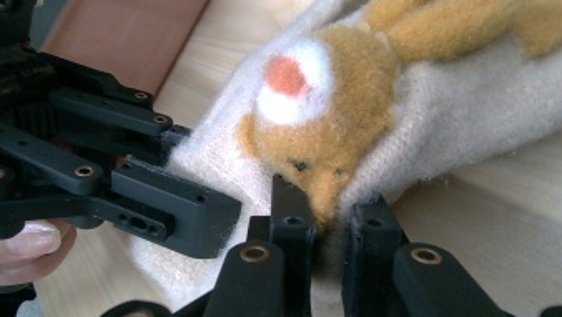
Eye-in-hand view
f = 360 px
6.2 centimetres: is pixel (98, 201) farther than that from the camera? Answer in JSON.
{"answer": true}
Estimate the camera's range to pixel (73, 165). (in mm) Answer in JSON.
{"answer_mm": 110}
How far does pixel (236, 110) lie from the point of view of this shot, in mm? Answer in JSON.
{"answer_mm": 108}
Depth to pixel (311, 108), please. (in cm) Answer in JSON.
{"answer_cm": 8.6}
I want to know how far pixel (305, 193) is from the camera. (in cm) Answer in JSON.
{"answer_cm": 9.0}
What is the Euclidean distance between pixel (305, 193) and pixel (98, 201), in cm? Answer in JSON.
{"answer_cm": 6.5}
